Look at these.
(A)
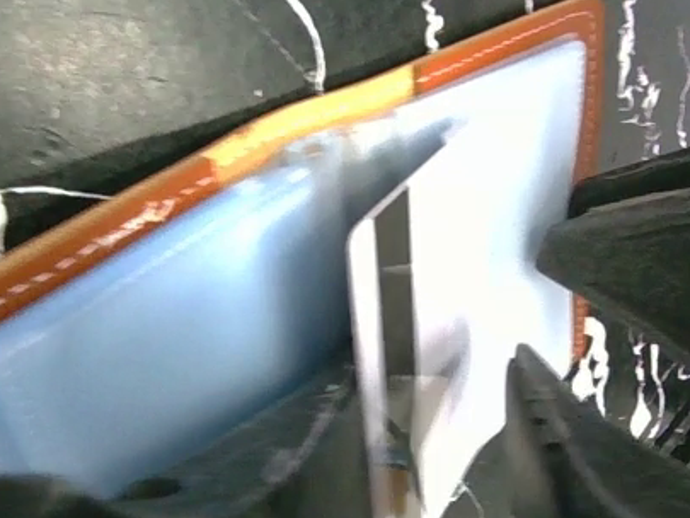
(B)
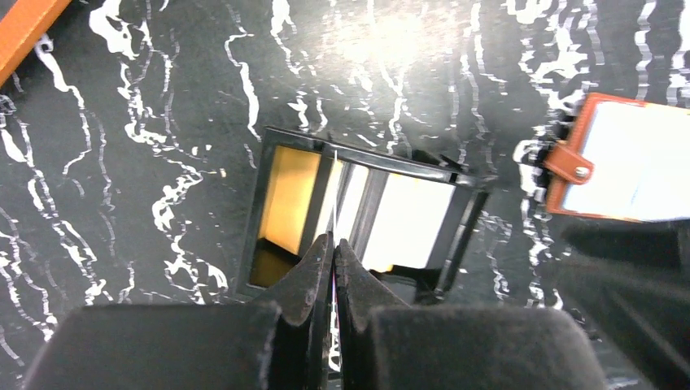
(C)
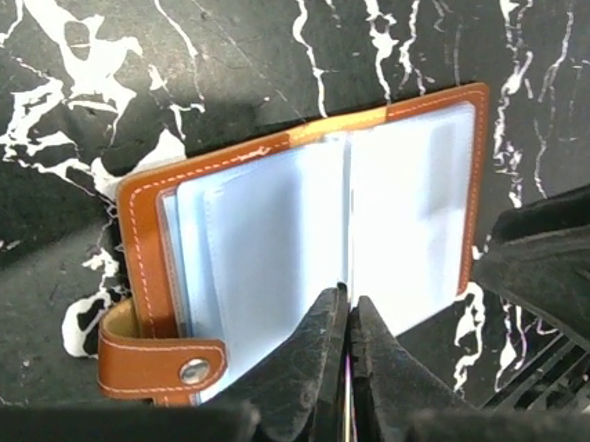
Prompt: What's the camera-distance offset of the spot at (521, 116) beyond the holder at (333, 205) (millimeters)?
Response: Compared with the holder at (333, 205), the spot at (521, 116) is farther from the lens by 52 millimetres.

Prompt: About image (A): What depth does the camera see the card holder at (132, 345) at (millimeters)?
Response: The scene depth at the card holder at (132, 345) is 101 millimetres.

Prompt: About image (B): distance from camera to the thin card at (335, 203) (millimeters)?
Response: The thin card at (335, 203) has a depth from the camera of 270 millimetres.

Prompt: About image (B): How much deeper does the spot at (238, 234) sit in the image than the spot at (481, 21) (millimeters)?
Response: Along the optical axis, the spot at (238, 234) is offset behind the spot at (481, 21) by 48 millimetres.

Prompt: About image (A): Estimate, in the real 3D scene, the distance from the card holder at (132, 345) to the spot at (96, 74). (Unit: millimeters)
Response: The distance separating the card holder at (132, 345) and the spot at (96, 74) is roughly 36 millimetres.

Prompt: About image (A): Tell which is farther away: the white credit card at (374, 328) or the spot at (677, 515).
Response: When the white credit card at (374, 328) and the spot at (677, 515) are compared by camera distance, the farther is the white credit card at (374, 328).

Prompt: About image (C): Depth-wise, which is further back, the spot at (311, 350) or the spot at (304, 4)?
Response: From the camera's viewpoint, the farther of the spot at (311, 350) and the spot at (304, 4) is the spot at (304, 4).

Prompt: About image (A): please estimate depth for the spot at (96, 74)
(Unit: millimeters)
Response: The depth of the spot at (96, 74) is 102 millimetres.

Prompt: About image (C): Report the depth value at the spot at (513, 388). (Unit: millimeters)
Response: The camera's distance to the spot at (513, 388) comes out to 373 millimetres.

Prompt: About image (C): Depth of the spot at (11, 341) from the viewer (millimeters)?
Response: The camera's distance to the spot at (11, 341) comes out to 177 millimetres.

